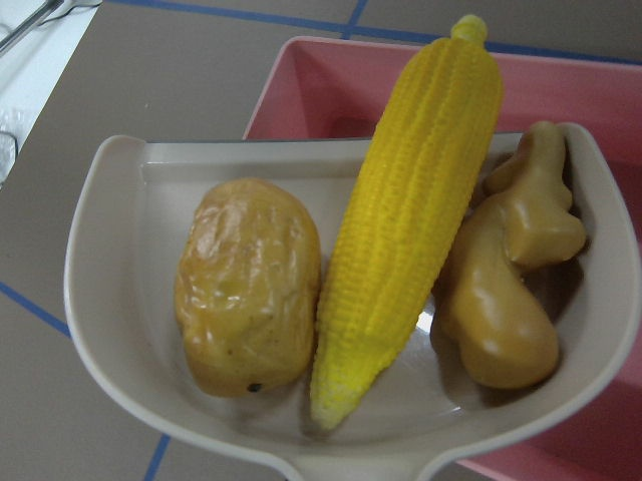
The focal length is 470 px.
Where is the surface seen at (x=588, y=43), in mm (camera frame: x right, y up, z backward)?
(216, 162, -376)

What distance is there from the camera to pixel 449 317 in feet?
0.604

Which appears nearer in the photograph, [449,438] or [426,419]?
[449,438]

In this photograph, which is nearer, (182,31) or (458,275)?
(458,275)

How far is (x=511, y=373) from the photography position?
0.555 ft

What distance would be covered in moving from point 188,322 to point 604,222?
17.0 centimetres

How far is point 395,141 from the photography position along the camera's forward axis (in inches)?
7.12

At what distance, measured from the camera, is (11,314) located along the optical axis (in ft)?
1.922

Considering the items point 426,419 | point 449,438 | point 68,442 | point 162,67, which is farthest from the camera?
point 162,67

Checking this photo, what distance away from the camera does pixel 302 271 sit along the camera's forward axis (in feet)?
0.565

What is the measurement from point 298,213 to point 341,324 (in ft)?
0.147

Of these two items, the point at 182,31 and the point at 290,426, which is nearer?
the point at 290,426

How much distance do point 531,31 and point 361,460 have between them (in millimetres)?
394

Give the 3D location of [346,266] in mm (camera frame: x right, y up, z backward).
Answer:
(10, -9, -178)

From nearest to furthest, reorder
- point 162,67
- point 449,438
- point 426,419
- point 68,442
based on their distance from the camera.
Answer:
point 449,438, point 426,419, point 68,442, point 162,67

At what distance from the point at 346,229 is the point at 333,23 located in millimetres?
367

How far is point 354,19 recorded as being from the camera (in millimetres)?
470

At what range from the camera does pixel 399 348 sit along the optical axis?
0.179 meters

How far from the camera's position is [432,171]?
0.175 meters

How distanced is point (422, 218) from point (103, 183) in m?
0.151

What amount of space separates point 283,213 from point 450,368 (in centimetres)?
9.2

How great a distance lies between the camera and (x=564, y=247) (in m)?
0.182

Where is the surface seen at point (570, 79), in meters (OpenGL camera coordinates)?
(0.166, 0.110, -0.311)
